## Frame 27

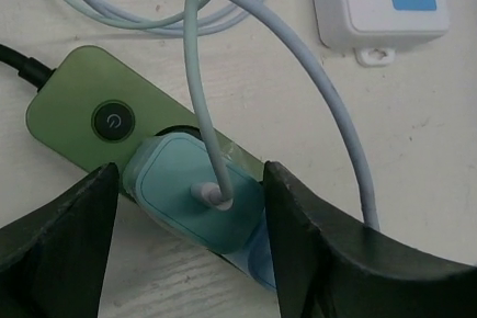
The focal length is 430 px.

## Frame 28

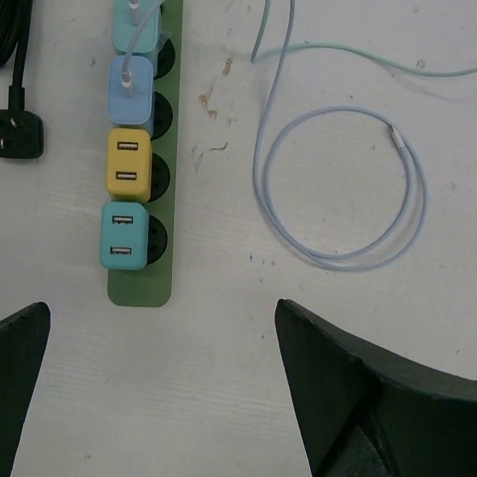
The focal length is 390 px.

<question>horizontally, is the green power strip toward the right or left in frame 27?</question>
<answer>left</answer>
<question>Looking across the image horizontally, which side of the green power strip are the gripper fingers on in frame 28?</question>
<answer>right</answer>
